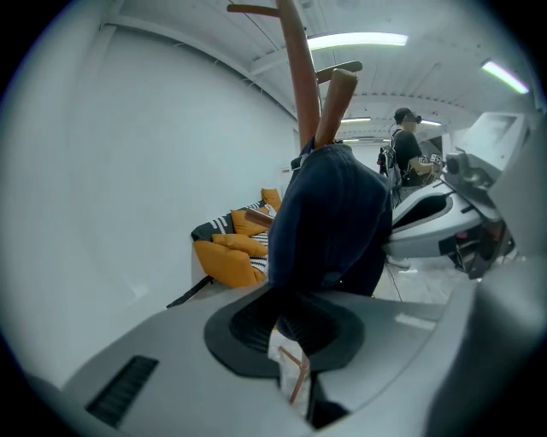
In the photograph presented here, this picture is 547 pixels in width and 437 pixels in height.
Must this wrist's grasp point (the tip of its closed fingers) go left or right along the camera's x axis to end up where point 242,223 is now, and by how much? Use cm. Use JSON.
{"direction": "left", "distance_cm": 39.0}

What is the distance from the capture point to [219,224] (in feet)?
4.399

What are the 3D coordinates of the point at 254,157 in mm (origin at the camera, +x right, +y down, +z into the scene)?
(-334, -957, 1930)

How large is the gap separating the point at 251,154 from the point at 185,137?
1.050 metres

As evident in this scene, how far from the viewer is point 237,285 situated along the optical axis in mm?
990

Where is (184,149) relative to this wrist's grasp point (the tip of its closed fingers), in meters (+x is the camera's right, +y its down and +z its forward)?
(-0.880, -0.703, 0.891)

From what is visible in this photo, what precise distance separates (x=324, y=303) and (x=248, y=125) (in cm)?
228.9

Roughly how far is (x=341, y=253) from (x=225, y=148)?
174.5 centimetres

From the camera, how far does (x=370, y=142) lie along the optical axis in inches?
172.56

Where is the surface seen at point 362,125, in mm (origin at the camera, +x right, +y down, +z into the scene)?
(3190, -3344, 3568)

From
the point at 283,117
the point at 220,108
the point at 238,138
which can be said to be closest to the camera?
the point at 220,108

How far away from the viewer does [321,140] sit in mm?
130

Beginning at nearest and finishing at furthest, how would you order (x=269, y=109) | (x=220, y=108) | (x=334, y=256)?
(x=334, y=256) → (x=220, y=108) → (x=269, y=109)

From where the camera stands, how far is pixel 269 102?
85.56 inches

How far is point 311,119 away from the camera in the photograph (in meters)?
0.127

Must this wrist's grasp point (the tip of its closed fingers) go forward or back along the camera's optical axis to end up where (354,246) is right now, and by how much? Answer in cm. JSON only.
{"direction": "back", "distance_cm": 2.9}

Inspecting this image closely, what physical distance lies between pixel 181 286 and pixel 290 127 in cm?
394.4

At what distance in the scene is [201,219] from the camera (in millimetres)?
1236

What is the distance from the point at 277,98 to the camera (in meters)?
2.122

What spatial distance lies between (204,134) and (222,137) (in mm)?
257

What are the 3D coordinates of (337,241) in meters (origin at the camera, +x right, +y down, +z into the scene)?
(0.042, 0.016, 0.081)

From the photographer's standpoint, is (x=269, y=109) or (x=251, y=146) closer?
(x=251, y=146)

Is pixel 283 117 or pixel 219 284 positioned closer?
pixel 219 284

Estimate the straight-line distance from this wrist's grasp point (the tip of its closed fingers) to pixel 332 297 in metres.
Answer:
0.049

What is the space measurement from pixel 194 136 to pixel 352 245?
1566mm

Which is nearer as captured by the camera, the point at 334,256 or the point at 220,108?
the point at 334,256

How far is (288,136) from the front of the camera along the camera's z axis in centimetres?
296.4
